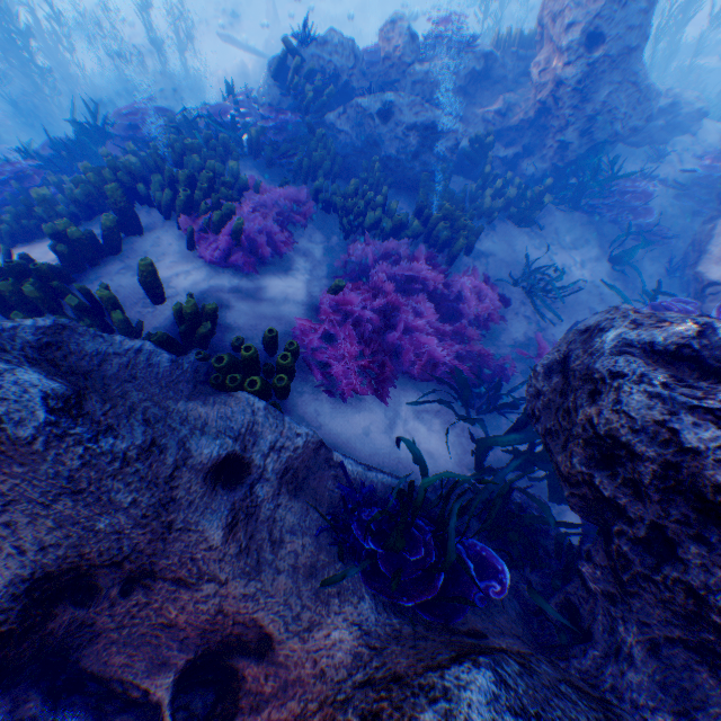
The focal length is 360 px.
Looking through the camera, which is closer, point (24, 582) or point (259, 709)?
point (24, 582)

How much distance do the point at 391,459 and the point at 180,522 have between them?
2353mm

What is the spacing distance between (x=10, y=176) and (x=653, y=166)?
14.4 m

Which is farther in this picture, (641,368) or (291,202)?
(291,202)

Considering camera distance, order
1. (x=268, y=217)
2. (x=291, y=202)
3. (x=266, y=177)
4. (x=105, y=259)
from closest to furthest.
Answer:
(x=105, y=259), (x=268, y=217), (x=291, y=202), (x=266, y=177)

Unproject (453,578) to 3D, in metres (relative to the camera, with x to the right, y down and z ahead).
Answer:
(0.76, 1.79, 2.95)

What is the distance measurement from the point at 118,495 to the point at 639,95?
37.3 ft

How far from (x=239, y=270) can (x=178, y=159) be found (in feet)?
9.83

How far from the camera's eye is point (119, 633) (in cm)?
244

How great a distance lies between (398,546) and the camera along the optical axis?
2.81m

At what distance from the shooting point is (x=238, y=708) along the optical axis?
8.04 ft

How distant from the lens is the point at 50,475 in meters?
2.20

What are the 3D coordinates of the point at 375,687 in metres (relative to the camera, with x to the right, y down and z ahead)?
(0.09, 1.84, 2.03)

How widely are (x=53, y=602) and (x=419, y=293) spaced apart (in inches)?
197

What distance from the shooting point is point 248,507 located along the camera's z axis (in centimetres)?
297

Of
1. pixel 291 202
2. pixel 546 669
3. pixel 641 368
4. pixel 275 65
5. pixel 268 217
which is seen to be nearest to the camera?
pixel 546 669

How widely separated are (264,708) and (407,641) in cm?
104

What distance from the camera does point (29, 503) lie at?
216 centimetres

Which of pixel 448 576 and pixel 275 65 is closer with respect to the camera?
pixel 448 576

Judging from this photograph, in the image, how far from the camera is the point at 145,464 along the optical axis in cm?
248

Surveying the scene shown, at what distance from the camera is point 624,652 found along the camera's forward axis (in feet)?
7.89

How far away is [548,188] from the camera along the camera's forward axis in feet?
27.3

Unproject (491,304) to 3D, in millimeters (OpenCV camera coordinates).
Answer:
(2310, -981, 6344)
